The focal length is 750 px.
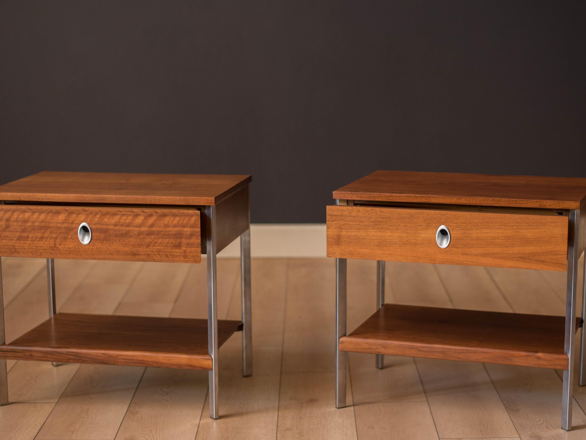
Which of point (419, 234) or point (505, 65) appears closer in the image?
point (419, 234)

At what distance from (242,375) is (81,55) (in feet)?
6.11

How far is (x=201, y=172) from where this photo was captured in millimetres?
3305

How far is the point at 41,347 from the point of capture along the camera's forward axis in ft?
5.64

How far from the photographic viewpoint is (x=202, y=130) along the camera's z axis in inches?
129

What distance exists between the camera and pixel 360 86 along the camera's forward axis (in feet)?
10.6

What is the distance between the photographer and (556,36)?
3.14m

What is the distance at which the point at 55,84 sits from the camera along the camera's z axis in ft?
10.7

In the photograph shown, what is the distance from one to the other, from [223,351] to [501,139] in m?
1.67

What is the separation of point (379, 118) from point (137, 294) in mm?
1270

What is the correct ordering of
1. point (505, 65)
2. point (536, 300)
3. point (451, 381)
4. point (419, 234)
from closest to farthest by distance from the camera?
1. point (419, 234)
2. point (451, 381)
3. point (536, 300)
4. point (505, 65)

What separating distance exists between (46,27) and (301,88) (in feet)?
3.65

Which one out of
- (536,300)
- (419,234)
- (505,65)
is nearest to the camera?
(419,234)

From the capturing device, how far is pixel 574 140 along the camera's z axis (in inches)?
126

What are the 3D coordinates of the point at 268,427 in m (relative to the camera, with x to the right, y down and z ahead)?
(-0.06, 0.46, 1.66)

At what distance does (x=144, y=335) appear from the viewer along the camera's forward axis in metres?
1.81

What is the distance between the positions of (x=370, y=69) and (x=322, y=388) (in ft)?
5.65

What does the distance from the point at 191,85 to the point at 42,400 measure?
1.77m

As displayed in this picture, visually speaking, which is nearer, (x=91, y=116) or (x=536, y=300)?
(x=536, y=300)

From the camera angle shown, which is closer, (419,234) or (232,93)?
(419,234)

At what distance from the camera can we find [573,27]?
314 cm

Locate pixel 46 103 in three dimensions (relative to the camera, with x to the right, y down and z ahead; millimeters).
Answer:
(-1065, -504, 3283)

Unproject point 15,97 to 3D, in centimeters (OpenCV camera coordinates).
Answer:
(-120, -53, 328)
